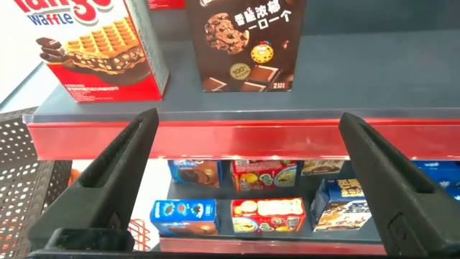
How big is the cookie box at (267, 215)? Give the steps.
Actual size ≈ 14.8 cm
Endpoints: (232, 216), (306, 214)
Size in the image = √((306 − 232)² + (216 − 214)²) = 74 px
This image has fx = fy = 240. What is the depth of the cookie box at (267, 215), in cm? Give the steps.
Distance from the camera = focal length × actual size ÷ size in the image = 240 × 14.8 ÷ 74 = 48.0 cm
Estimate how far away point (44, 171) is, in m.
0.26
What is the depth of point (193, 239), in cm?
52.8
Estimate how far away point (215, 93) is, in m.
0.24
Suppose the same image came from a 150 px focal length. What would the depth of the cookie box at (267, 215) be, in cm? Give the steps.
Distance from the camera = focal length × actual size ÷ size in the image = 150 × 14.8 ÷ 74 = 30.0 cm
